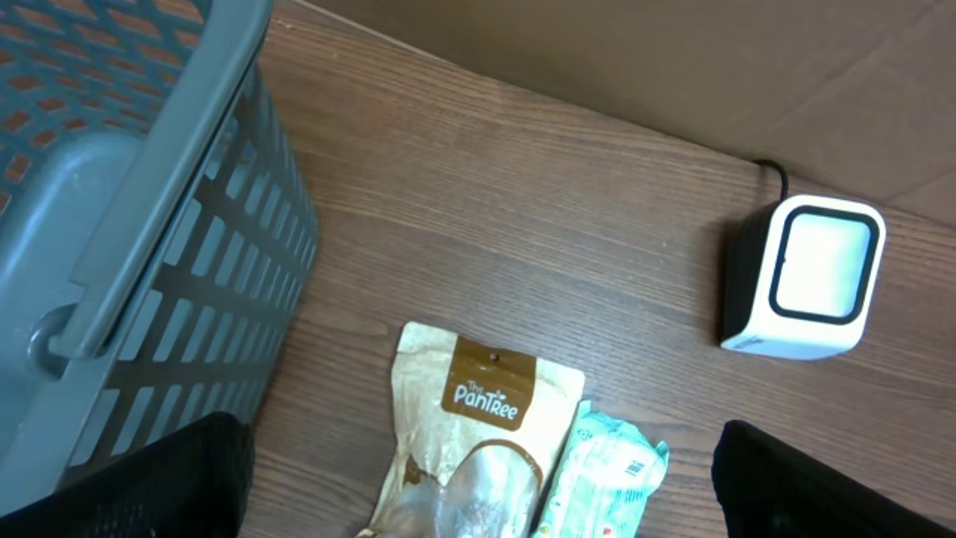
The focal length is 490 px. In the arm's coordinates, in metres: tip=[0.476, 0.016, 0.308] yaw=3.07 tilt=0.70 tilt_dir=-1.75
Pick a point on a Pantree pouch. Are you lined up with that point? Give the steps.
Pantree pouch: at (486, 398)
Where the gripper would land if lowered vertically: (445, 404)
Error right in the image ≈ 0.031 m
Error up in the image ≈ 0.004 m
Image right, in the arm's axes = (cos(yaw), sin(yaw)) = (cos(3.07), sin(3.07)) = (-0.997, 0.072)
Image up, in the arm's axes = (-sin(yaw), cos(yaw)) = (-0.072, -0.997)
Move = error right * image right + error up * image up = 0.031 * (-0.997, 0.072) + 0.004 * (-0.072, -0.997) = (-0.031, -0.002) m
Target = tip + move = (0.476, 0.016) + (-0.031, -0.002) = (0.445, 0.014) m
Distance to move = sqrt((-0.031)^2 + (-0.002)^2) = 0.031 m
Lined up (within 0.02 m)? 0.031 >= 0.02, so no
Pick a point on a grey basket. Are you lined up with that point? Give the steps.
Grey basket: at (160, 229)
Where the gripper would land if lowered vertically: (445, 404)
Error right in the image ≈ -0.094 m
Error up in the image ≈ 0.058 m
Image right, in the arm's axes = (cos(yaw), sin(yaw)) = (cos(3.07), sin(3.07)) = (-0.997, 0.072)
Image up, in the arm's axes = (-sin(yaw), cos(yaw)) = (-0.072, -0.997)
Move = error right * image right + error up * image up = -0.094 * (-0.997, 0.072) + 0.058 * (-0.072, -0.997) = (0.090, -0.065) m
Target = tip + move = (0.476, 0.016) + (0.090, -0.065) = (0.566, -0.049) m
Distance to move = sqrt(0.090^2 + (-0.065)^2) = 0.111 m
Lined up (within 0.02 m)? 0.111 >= 0.02, so no
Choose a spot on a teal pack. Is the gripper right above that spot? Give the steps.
Teal pack: at (613, 468)
Where the gripper would land if lowered vertically: (445, 404)
Error right in the image ≈ 0.131 m
Error up in the image ≈ -0.048 m
Image right, in the arm's axes = (cos(yaw), sin(yaw)) = (cos(3.07), sin(3.07)) = (-0.997, 0.072)
Image up, in the arm's axes = (-sin(yaw), cos(yaw)) = (-0.072, -0.997)
Move = error right * image right + error up * image up = 0.131 * (-0.997, 0.072) + (-0.048) * (-0.072, -0.997) = (-0.127, 0.057) m
Target = tip + move = (0.476, 0.016) + (-0.127, 0.057) = (0.349, 0.073) m
Distance to move = sqrt((-0.127)^2 + 0.057^2) = 0.139 m
Lined up (within 0.02 m)? 0.139 >= 0.02, so no
